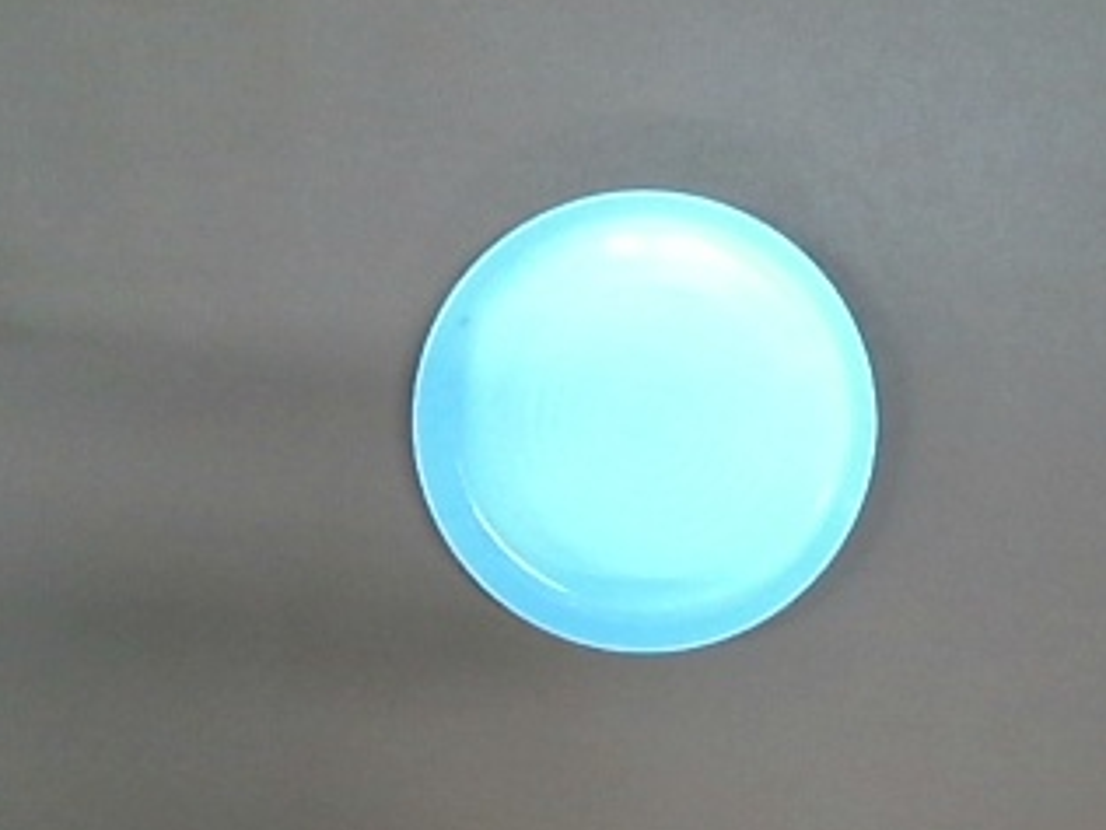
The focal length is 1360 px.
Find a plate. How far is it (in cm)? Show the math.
Location: (645, 422)
Edge pixels: (481, 257), (810, 586)
Span in the image = √((810 - 481)² + (586 - 257)²) = 465 px
True span ≈ 18.8 cm
Distance = focal length · true span / span in the image = 1360 · 18.8 / 465 = 55.0 cm
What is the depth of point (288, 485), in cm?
55.6
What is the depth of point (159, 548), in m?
0.561
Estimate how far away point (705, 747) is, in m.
0.591
